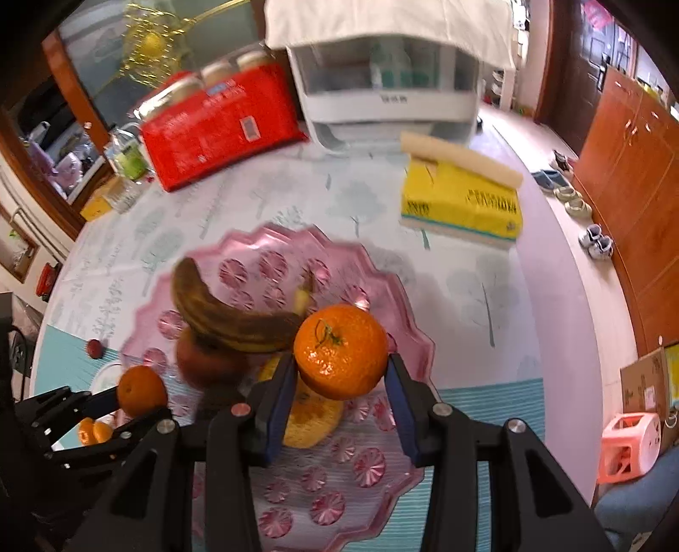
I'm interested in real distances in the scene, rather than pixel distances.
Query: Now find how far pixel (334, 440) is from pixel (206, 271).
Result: ~7.4 inches
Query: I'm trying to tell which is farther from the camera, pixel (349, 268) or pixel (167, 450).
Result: Pixel (349, 268)
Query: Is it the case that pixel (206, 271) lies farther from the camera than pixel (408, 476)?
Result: Yep
